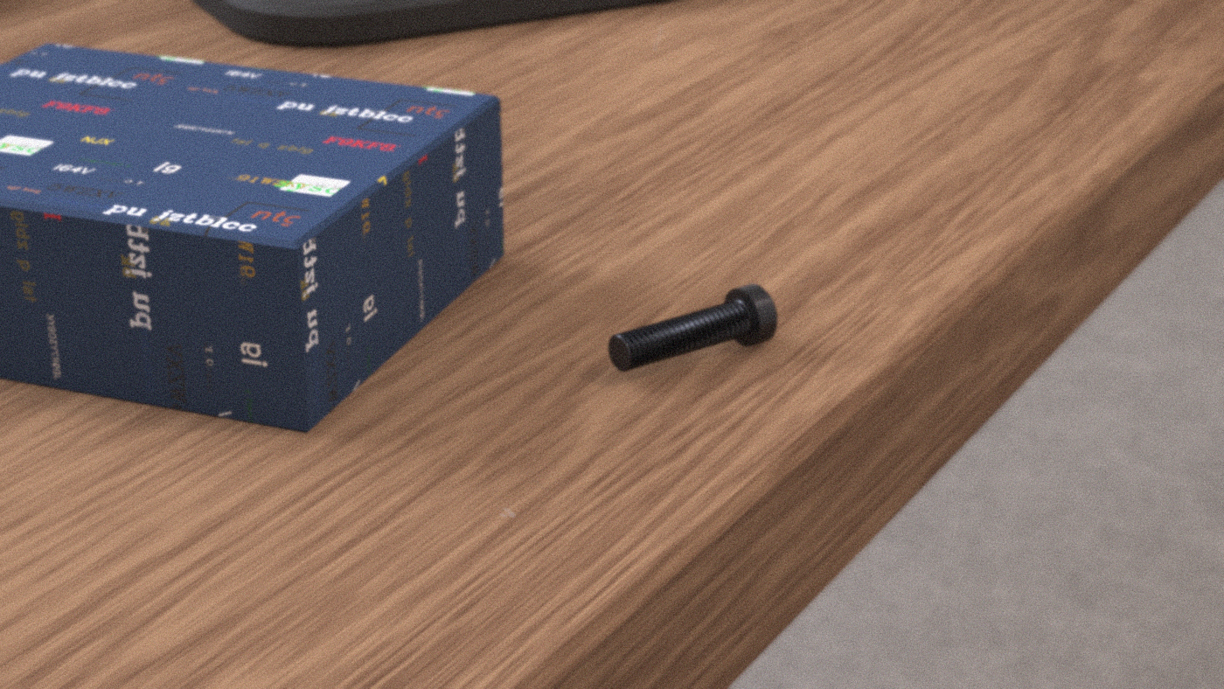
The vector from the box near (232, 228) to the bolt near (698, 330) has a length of 7.2 centimetres.
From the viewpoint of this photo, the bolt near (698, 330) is 31.9 centimetres away.
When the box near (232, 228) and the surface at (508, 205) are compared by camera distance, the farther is the surface at (508, 205).
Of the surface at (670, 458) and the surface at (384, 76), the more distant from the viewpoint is the surface at (384, 76).
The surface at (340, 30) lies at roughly 47.1 centimetres from the camera.
